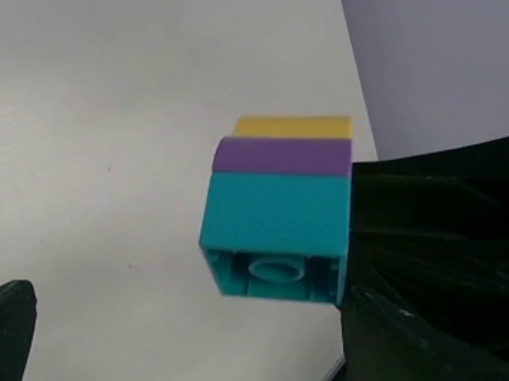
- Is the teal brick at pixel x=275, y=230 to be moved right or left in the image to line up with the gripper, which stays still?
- left
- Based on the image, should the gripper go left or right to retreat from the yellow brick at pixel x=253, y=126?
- left
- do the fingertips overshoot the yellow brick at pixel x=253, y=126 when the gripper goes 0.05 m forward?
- yes
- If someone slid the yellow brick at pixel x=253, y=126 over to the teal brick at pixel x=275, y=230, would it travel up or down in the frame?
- down
